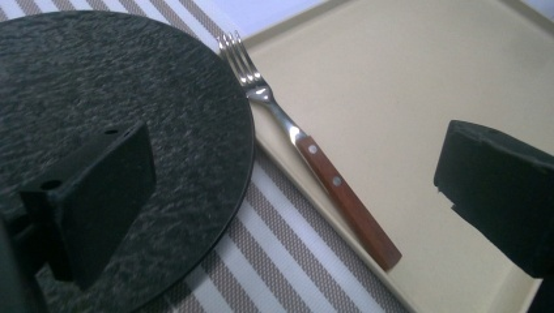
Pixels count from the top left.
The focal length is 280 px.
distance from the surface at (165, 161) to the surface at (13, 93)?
107 millimetres.
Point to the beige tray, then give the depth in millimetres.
(405, 78), 262 millimetres
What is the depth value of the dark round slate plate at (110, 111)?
188 millimetres.
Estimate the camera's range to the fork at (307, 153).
195 millimetres.
